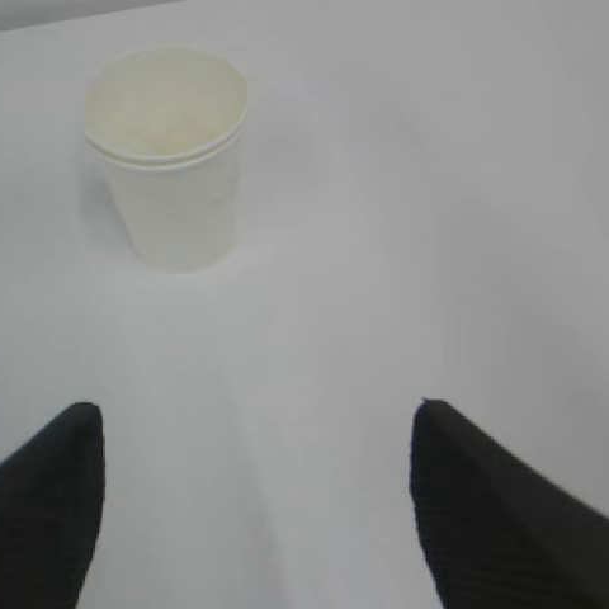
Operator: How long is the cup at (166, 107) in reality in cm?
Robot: 10.2 cm.
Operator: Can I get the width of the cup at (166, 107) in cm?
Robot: 6.0 cm.
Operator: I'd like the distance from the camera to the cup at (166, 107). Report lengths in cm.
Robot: 27.6 cm.
